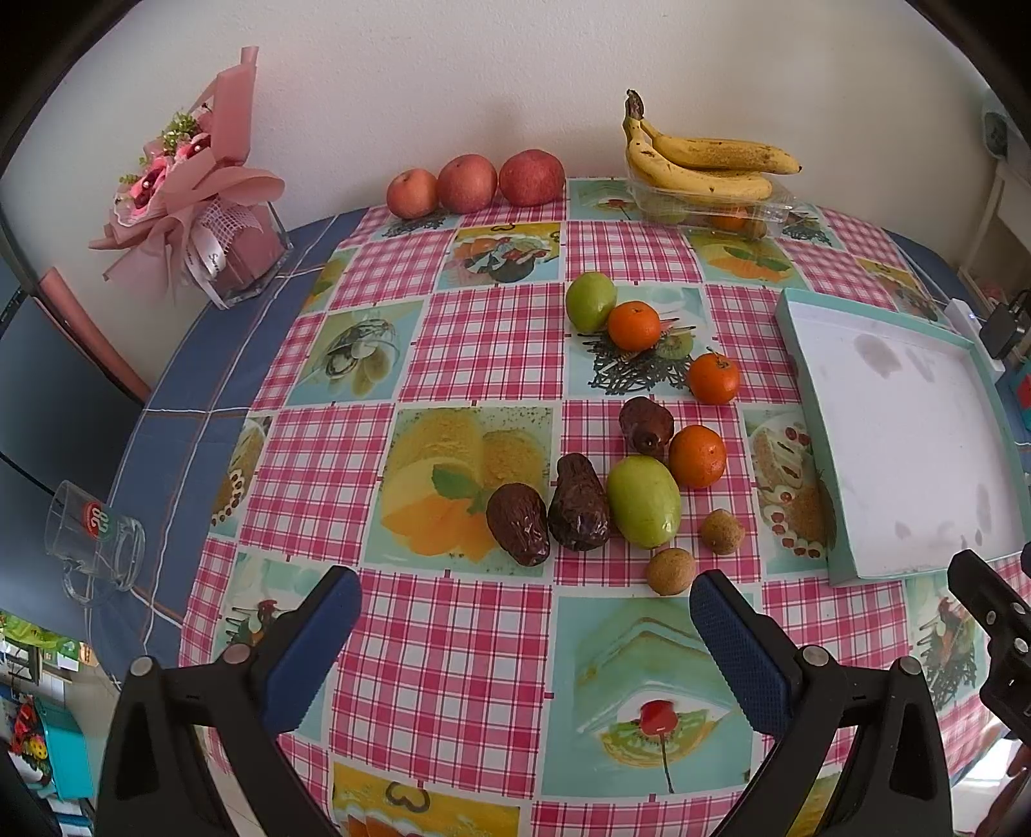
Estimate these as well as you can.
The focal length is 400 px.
Is the right half of the image free of the orange near 696,449?
Answer: No.
Is it false or true that the wrinkled dark date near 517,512 lies on the side of the orange near 696,449 opposite the right?
Answer: True.
